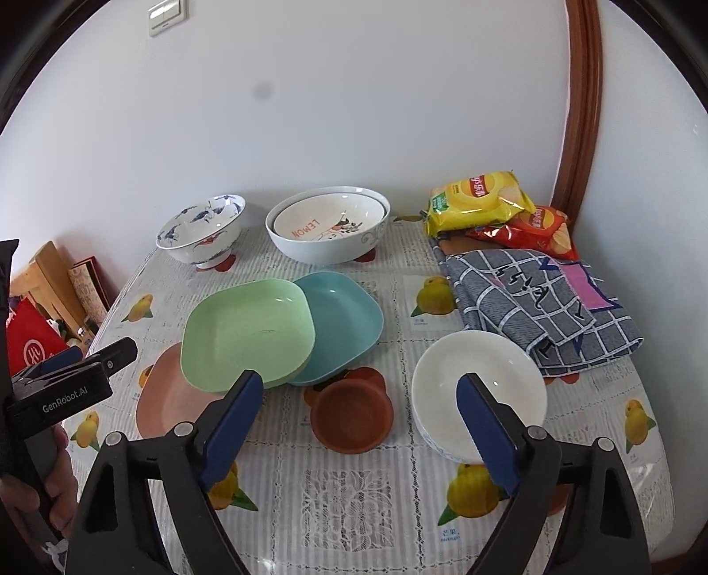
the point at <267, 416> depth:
25cm
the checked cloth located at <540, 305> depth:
29cm
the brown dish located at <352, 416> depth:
23cm
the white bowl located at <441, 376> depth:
23cm
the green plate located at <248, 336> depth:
28cm
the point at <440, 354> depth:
23cm
